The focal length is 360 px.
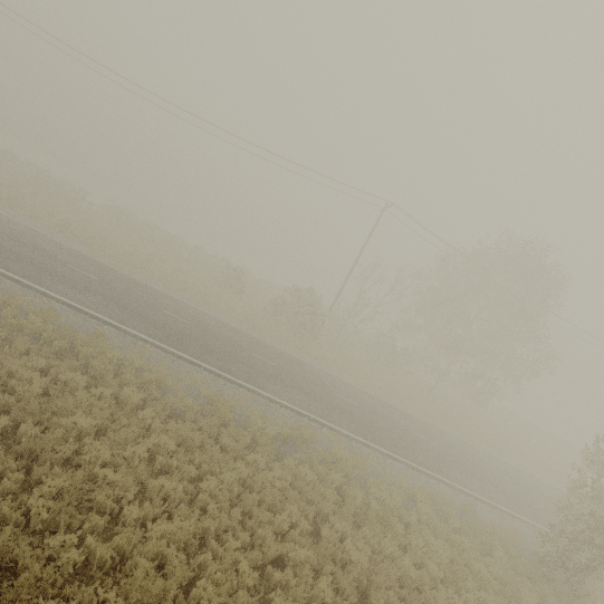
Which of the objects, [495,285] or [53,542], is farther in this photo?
[495,285]

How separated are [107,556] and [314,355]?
19.1 m

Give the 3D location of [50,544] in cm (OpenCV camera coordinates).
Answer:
(-414, 401, 563)

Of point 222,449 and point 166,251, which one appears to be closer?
point 222,449

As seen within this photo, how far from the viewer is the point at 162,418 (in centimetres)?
1042

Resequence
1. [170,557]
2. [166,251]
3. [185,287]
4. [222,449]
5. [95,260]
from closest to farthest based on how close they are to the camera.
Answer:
[170,557], [222,449], [95,260], [185,287], [166,251]

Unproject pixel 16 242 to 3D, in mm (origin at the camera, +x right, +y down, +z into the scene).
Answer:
(-13534, -2739, 17020)

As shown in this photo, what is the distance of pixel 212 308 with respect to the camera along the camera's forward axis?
2386cm

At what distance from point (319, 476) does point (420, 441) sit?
355 inches

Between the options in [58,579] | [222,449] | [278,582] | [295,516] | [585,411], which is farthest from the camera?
[585,411]

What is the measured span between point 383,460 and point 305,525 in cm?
704

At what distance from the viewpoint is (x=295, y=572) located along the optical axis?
7.78 m

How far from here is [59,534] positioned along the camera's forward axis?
20.0 feet

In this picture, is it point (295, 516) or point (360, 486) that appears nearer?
point (295, 516)

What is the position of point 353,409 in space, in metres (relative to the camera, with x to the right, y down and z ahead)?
(2.68, 5.63, 18.29)

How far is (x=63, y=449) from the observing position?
7.82 metres

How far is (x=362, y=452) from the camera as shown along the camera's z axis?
14809 millimetres

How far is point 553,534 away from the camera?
12860mm

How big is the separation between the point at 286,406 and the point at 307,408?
120 centimetres
